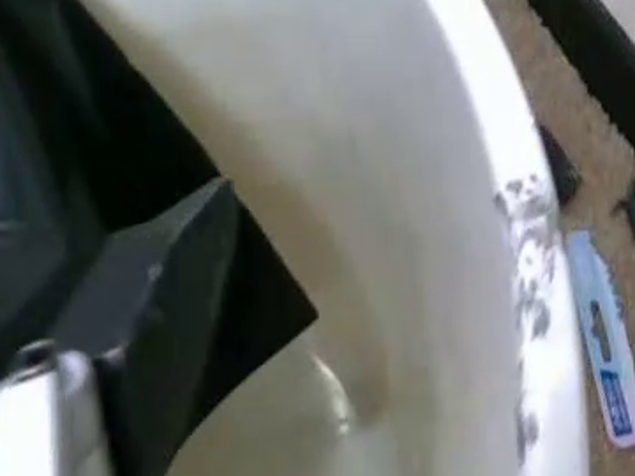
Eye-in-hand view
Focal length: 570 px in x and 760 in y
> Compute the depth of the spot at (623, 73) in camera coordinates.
37.1 centimetres
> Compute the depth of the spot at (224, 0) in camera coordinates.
18.2 centimetres
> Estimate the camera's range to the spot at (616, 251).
36.8 centimetres
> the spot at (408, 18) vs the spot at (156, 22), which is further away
the spot at (156, 22)
